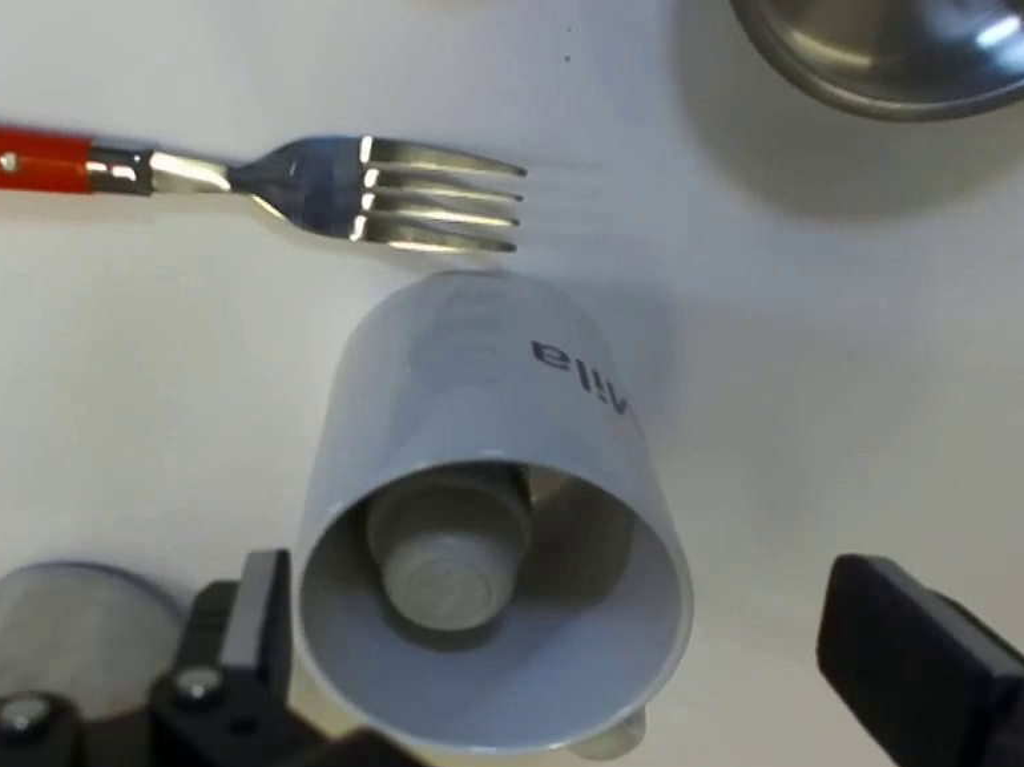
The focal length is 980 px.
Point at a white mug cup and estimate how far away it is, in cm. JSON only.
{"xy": [478, 383], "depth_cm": 20.7}
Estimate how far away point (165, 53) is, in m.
0.238
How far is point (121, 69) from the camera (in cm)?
24.1
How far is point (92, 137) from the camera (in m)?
0.249
